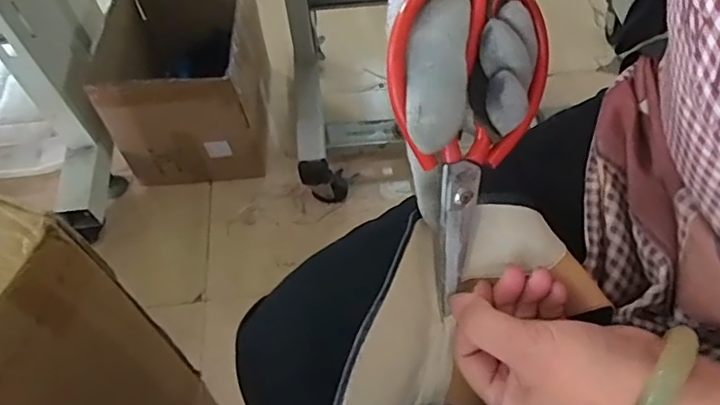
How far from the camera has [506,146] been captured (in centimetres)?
31.6

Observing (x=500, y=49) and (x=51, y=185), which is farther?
(x=51, y=185)

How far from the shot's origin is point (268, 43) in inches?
56.92

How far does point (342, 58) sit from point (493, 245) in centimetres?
114.3

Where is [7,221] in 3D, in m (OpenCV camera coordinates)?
(-0.245, 0.013, 0.409)

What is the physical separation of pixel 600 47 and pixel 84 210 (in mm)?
1209

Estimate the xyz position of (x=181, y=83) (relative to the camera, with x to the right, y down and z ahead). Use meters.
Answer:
(-0.300, -0.202, 0.970)

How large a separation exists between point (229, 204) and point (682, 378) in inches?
39.79

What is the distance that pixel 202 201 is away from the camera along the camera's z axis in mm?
1173

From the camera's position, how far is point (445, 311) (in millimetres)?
323

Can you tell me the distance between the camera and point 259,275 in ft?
3.578

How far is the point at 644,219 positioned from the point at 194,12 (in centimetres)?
112.7

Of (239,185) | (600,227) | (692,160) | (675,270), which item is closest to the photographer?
(692,160)

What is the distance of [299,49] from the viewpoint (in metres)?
1.136

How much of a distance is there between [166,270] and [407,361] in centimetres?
84.9

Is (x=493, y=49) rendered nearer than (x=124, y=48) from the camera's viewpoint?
Yes

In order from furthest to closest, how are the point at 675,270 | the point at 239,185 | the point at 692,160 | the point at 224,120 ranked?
the point at 239,185
the point at 224,120
the point at 675,270
the point at 692,160

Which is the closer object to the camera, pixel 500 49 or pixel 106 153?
pixel 500 49

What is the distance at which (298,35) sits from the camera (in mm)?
1127

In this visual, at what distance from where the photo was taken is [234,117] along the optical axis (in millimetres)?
1049

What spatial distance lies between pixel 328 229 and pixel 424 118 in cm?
87.9

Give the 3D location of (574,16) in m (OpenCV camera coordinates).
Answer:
(0.558, -0.482, 1.420)

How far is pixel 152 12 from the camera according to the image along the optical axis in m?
1.208
